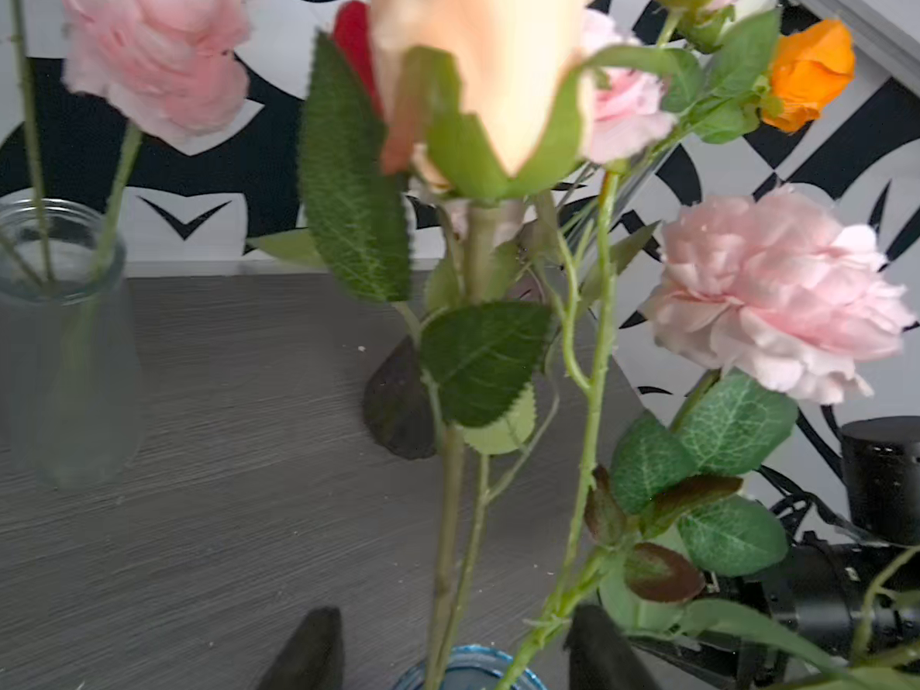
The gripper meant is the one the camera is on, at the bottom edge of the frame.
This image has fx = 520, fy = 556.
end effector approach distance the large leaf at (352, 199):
61mm.
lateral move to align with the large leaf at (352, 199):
Left 22mm.
